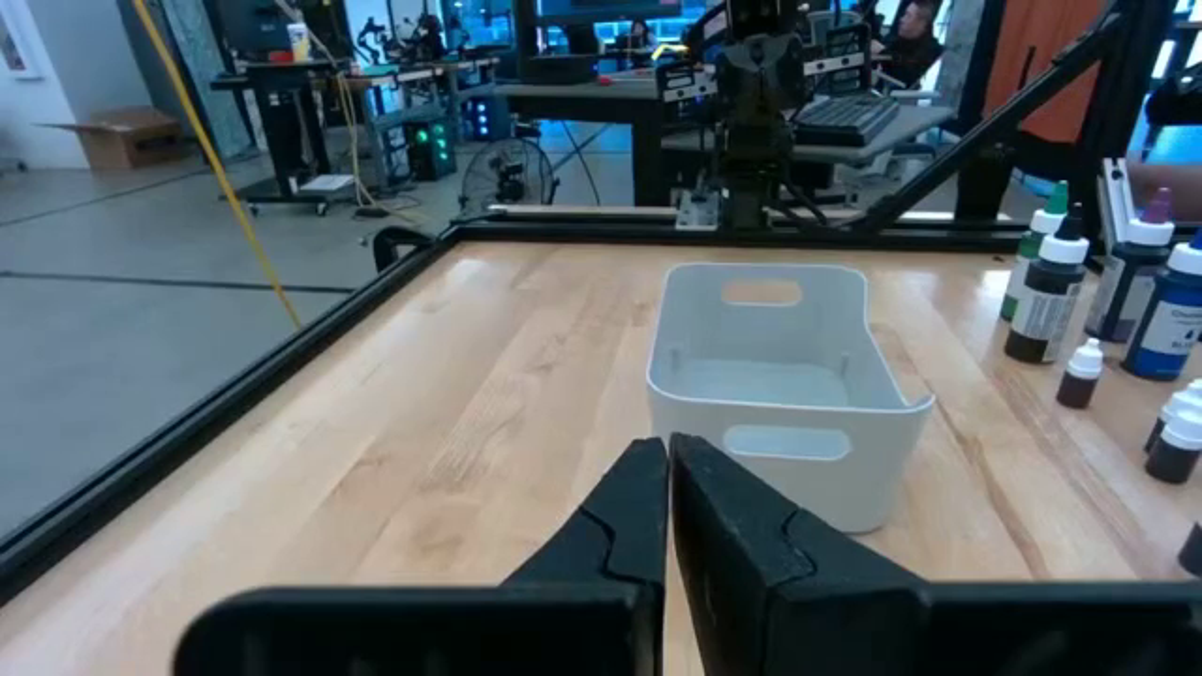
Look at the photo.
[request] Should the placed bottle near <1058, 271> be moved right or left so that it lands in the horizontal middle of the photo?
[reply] Left
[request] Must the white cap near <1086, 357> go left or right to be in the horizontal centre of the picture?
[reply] Left
